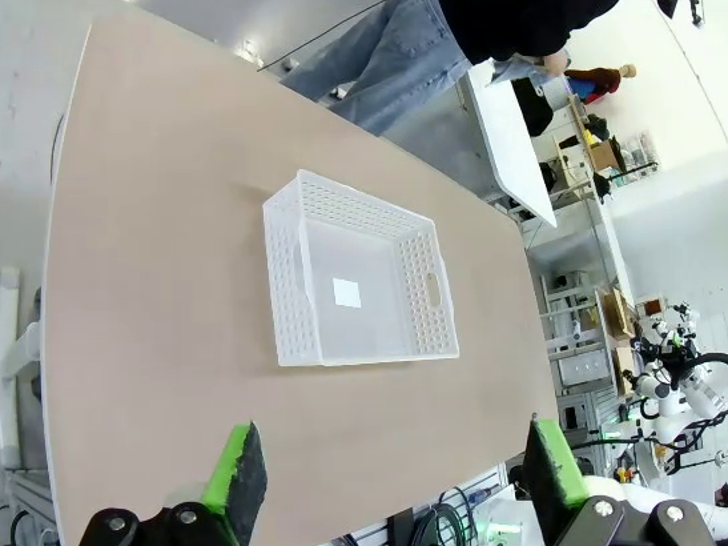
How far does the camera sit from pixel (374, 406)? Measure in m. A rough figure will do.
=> 0.61
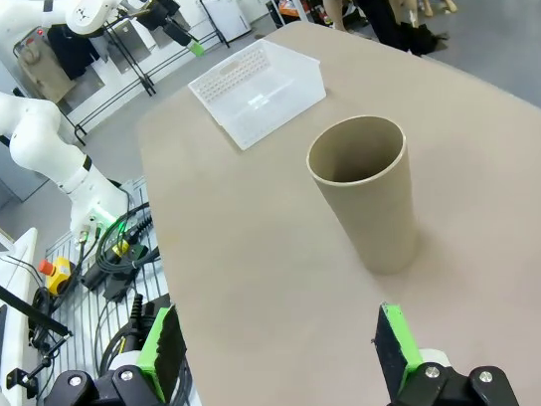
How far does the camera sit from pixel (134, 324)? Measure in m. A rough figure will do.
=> 0.63
